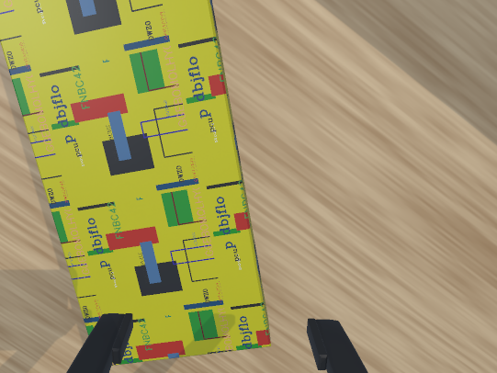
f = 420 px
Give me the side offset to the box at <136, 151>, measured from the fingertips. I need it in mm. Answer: left by 33 mm
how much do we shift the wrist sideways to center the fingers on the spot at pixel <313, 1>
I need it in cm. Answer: right by 3.5 cm
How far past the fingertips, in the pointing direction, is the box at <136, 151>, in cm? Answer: roughly 5.4 cm
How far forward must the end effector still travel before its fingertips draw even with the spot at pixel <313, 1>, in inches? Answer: roughly 3.0 in
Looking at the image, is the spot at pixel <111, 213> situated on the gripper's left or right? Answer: left
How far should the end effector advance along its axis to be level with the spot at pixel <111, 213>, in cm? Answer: roughly 5.3 cm
